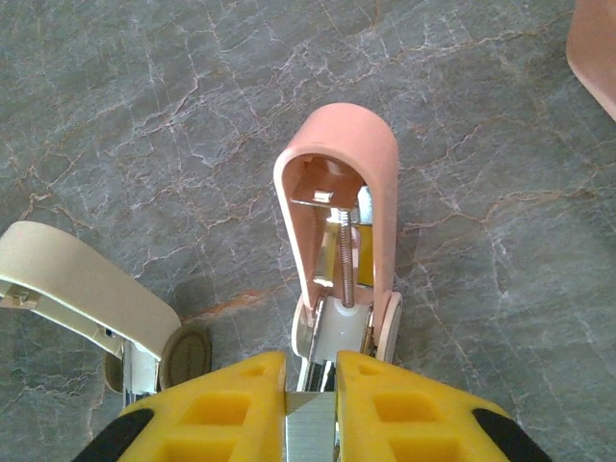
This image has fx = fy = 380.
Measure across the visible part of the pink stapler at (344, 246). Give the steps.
True span ≈ 2.5 cm
Edges: (292, 248), (395, 246)
Apparent span = √((395 - 292)² + (248 - 246)²) = 103 px
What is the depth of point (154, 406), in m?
0.065
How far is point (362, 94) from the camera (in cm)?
13.6
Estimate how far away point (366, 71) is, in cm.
13.7
